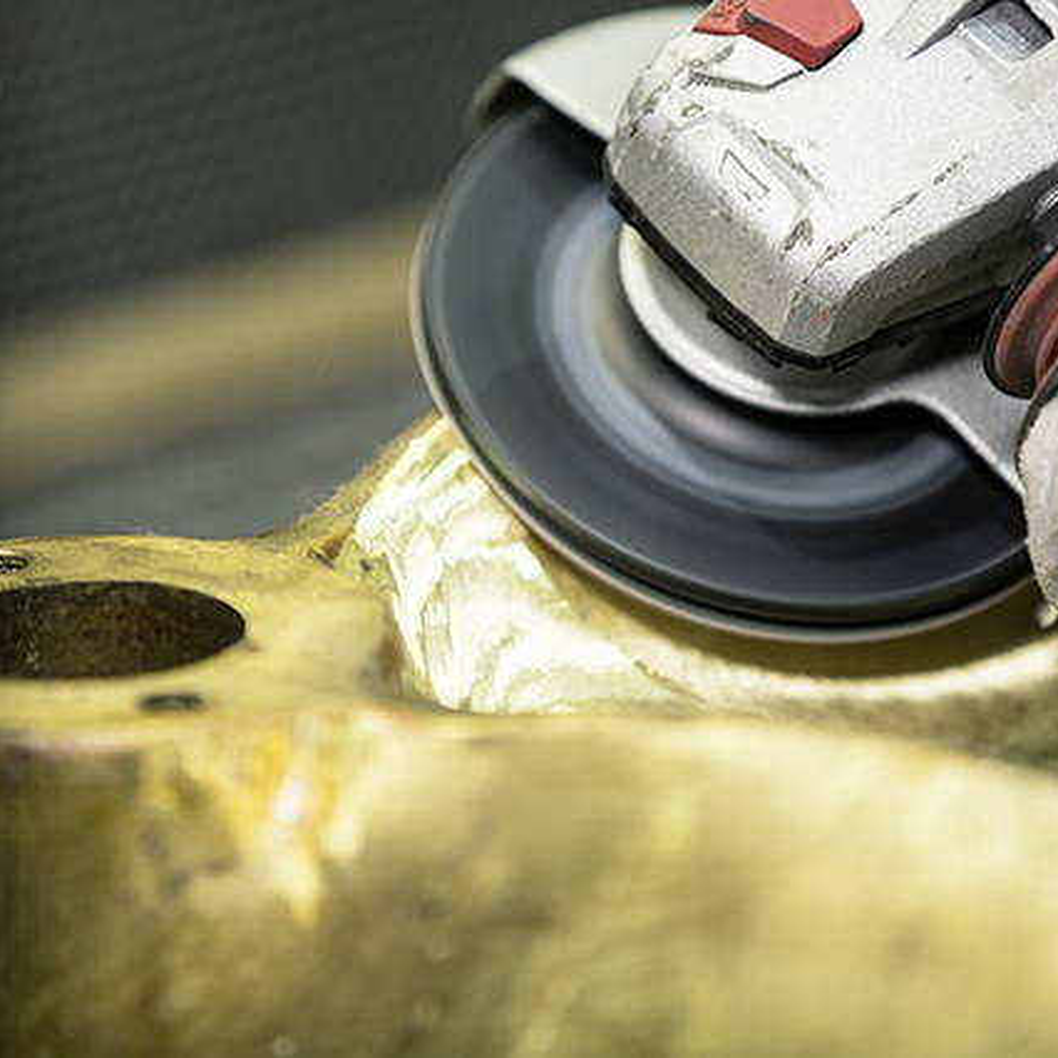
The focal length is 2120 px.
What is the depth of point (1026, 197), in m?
0.353
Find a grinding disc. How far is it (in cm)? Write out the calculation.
Location: (674, 435)
Endpoints: (425, 242), (942, 619)
Size in the image = √((942 - 425)² + (619 - 242)²) = 640 px
Real size ≈ 12.3 cm
Depth = focal length · real size / size in the image = 2120 · 12.3 / 640 = 40.7 cm
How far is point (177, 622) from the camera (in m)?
0.337
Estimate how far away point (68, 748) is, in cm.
27.9
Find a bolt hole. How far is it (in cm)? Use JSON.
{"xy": [75, 632], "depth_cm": 33.5}
